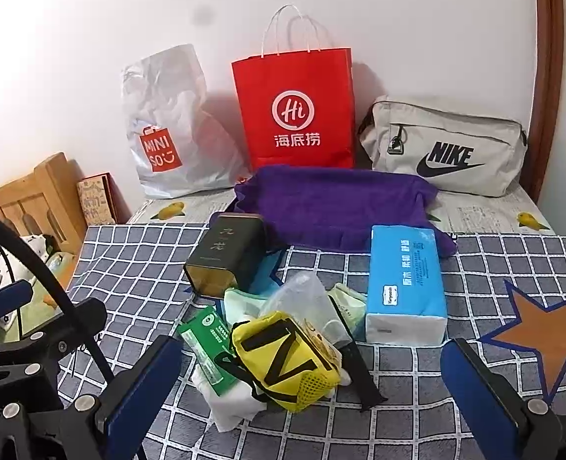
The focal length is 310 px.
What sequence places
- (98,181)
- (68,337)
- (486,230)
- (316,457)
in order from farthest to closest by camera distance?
(98,181)
(486,230)
(316,457)
(68,337)

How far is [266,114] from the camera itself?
0.600 m

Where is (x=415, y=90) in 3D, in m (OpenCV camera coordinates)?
(0.302, -0.335, 0.615)

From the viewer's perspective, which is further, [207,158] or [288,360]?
[207,158]

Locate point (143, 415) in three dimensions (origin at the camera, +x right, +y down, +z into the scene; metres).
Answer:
(-0.045, 0.055, 0.074)

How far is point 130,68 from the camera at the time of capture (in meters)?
0.480

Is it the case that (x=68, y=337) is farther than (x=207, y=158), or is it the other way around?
(x=207, y=158)

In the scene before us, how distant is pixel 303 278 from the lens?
1.194 feet

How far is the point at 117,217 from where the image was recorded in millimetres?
1005

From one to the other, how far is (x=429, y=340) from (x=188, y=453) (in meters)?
0.285

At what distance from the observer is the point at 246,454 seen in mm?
236

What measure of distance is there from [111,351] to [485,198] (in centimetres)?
71.9

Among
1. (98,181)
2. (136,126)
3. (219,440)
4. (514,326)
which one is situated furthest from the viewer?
(98,181)

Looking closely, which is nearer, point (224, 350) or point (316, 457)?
point (316, 457)

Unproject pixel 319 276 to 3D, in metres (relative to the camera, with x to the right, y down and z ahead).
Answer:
(0.051, 0.064, 0.419)

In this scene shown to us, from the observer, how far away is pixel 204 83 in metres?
0.572

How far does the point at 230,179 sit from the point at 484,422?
0.650 metres

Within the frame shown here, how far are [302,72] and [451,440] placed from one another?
0.611 m

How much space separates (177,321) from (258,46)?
1.994 ft

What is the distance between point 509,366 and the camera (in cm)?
23.7

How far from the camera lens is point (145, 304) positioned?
420mm

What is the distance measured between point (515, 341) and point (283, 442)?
0.287 m

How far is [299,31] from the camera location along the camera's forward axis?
58.9 cm
